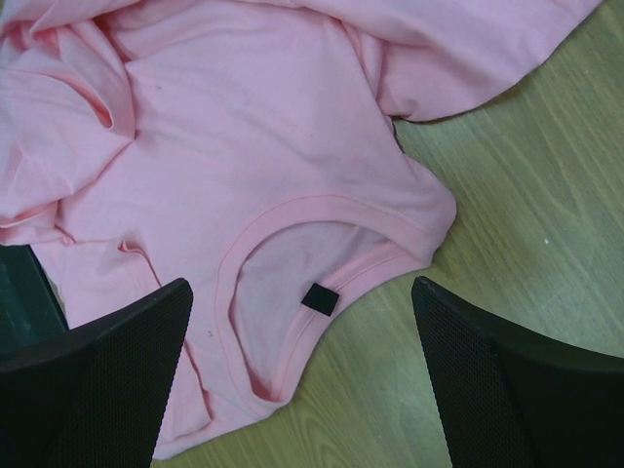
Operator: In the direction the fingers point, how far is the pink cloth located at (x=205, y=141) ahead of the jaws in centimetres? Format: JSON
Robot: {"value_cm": 14.8}
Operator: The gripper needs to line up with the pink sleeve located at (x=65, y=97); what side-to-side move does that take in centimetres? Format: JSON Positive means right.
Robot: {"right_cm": -18.1}
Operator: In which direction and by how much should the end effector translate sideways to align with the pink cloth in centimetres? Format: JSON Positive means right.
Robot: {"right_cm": -7.1}
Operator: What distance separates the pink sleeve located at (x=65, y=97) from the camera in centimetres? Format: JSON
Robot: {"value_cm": 28.6}
